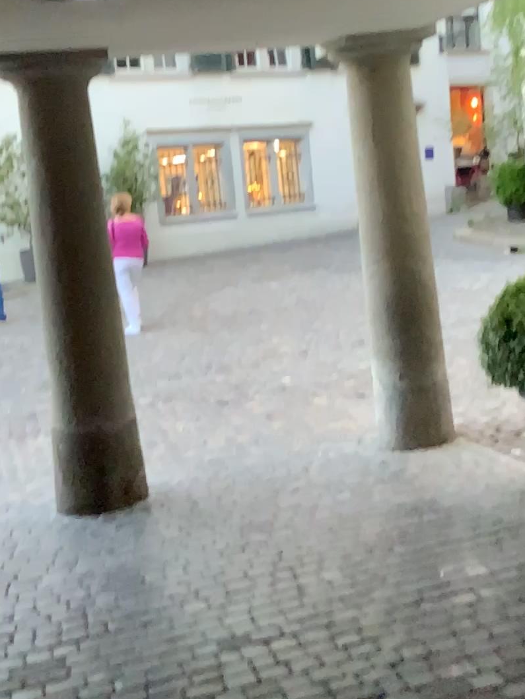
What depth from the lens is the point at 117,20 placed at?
4.08 metres

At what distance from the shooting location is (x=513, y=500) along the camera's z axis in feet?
14.9

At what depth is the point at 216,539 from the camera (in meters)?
4.53

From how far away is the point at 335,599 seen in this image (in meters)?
3.70

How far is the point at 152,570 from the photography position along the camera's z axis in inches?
167

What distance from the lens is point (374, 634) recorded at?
3.37m
